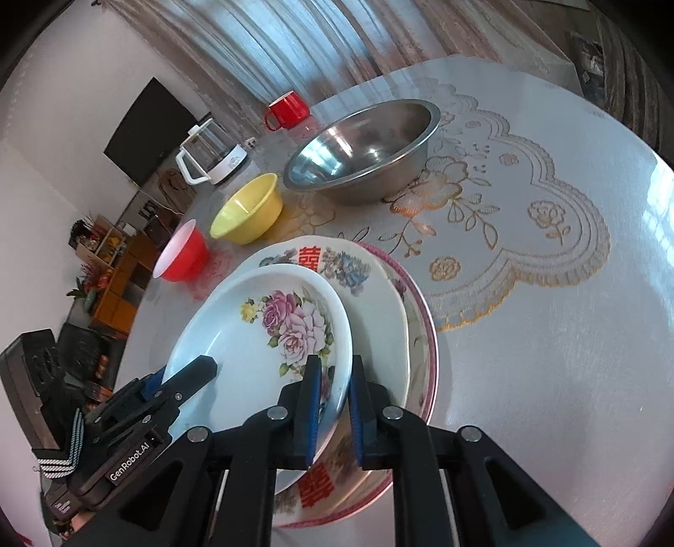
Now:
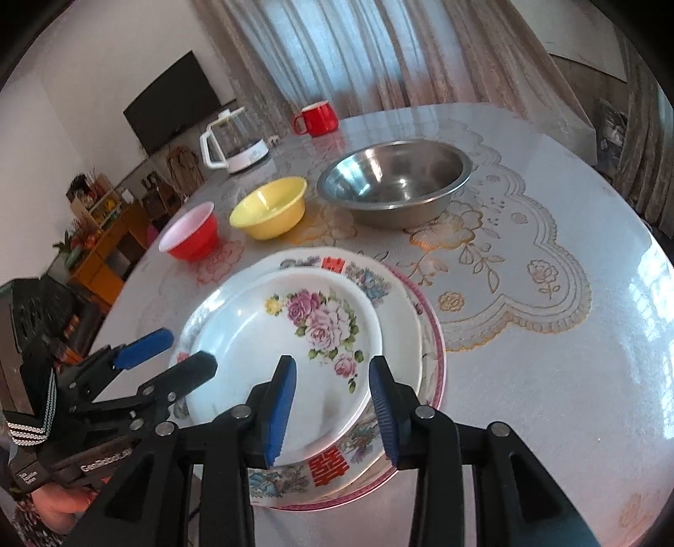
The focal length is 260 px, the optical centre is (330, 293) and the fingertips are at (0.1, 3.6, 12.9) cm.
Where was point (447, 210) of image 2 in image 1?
[427, 168]
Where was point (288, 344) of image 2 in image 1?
[263, 355]
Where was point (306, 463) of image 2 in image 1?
[295, 483]
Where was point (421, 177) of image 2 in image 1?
[393, 140]
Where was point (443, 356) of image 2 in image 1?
[434, 338]
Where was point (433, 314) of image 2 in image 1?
[417, 290]
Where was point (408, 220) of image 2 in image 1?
[385, 188]
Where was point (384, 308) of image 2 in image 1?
[365, 295]
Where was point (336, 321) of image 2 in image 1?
[311, 327]
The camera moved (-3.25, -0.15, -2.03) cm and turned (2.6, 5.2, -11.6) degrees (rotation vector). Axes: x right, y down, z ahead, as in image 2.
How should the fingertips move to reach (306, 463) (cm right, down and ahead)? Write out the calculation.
In image 1: (295, 483)
Lens distortion: too large to triangulate
Depth by eye ≈ 11.4 cm
Right of the camera ≈ -1.3 cm
Down from the camera ≈ 8.9 cm
Offset = (right, down, depth) - fingertips = (-1.3, 8.9, 11.4) - (0.1, 3.6, 12.9) = (-1.4, 5.3, -1.5) cm
Between the fingers? no
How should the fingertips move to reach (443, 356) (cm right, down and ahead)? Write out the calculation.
In image 1: (434, 338)
Lens distortion: too large to triangulate
Depth by eye ≈ 13.6 cm
Right of the camera ≈ 6.5 cm
Down from the camera ≈ 3.6 cm
Offset = (right, down, depth) - fingertips = (6.5, 3.6, 13.6) - (0.1, 3.6, 12.9) = (6.4, 0.0, 0.7) cm
Between the fingers? no
